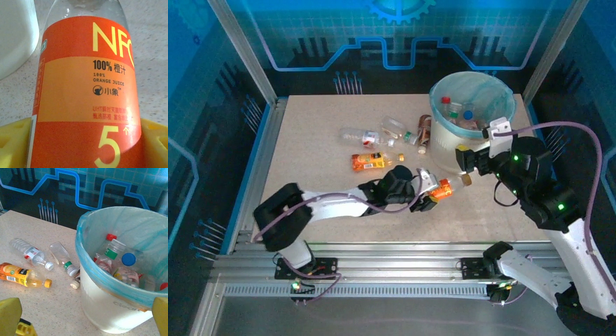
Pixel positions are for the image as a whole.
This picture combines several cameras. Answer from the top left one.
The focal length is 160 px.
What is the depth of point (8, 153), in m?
0.062
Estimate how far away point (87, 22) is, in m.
0.085
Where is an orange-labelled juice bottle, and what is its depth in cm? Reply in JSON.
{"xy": [86, 85], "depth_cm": 7.1}
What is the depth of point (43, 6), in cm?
37.4
